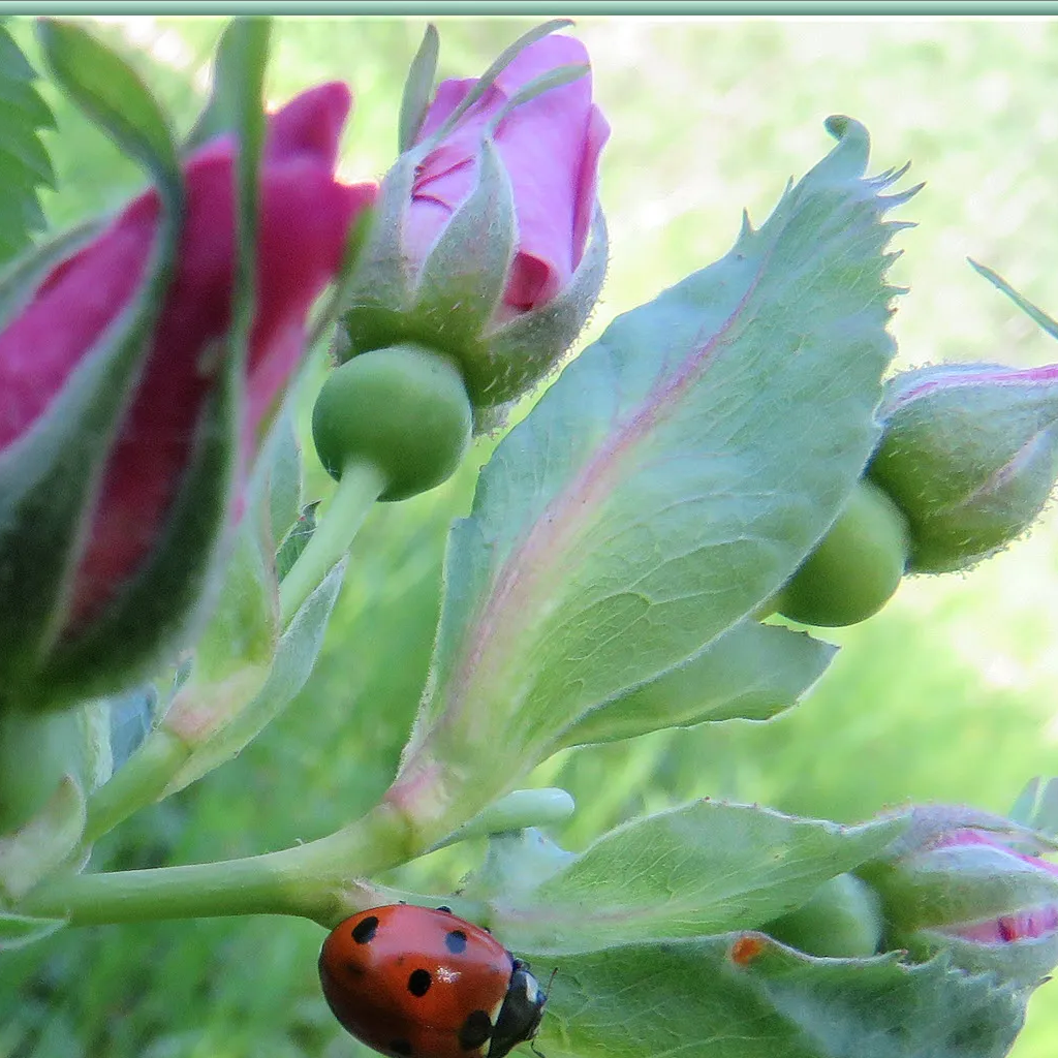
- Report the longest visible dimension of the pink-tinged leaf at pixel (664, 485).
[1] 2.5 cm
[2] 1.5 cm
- [1] 2.5 cm
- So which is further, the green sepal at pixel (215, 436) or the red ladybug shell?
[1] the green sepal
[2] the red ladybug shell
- [2] the red ladybug shell
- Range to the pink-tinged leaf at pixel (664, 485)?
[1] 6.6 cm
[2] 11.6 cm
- [1] 6.6 cm
